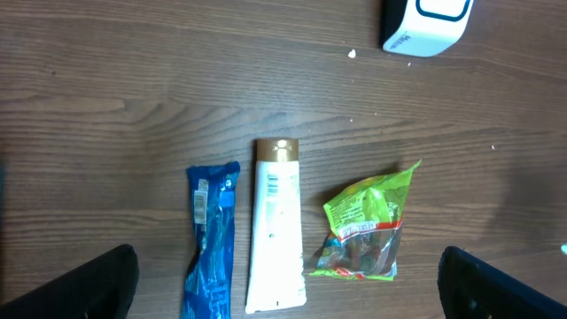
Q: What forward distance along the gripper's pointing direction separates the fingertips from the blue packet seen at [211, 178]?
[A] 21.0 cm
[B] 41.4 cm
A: [A]
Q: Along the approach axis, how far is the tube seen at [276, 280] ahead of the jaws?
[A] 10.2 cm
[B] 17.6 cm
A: [B]
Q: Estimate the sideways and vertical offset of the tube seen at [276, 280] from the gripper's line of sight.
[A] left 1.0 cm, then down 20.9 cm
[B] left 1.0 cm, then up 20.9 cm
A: [A]
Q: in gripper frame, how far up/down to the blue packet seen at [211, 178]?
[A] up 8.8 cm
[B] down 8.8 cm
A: [B]
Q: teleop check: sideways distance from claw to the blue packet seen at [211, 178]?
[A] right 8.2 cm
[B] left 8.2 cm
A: [B]
